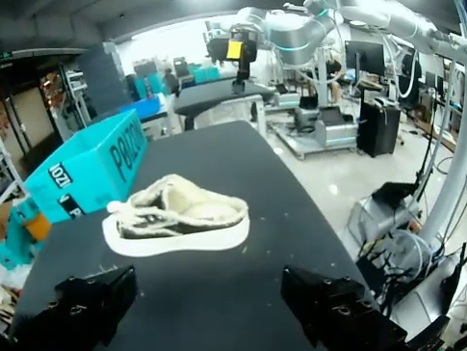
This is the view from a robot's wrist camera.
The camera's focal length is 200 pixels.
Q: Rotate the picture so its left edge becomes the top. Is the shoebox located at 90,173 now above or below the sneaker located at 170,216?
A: Above.
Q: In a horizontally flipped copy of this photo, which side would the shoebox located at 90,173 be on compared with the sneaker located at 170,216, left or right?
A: Right.
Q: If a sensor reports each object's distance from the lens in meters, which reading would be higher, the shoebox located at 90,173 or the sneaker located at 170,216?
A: The shoebox.
